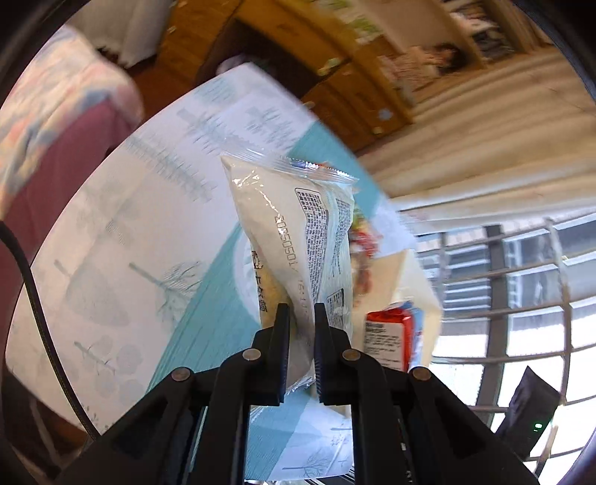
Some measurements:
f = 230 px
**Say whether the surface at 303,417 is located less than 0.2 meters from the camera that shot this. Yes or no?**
no

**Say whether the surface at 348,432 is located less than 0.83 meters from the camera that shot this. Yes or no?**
yes

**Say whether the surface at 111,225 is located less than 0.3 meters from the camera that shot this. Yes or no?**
yes

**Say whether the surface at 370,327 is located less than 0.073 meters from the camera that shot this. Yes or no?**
no

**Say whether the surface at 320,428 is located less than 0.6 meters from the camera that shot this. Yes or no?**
yes

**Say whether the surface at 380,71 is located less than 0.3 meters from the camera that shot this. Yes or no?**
no

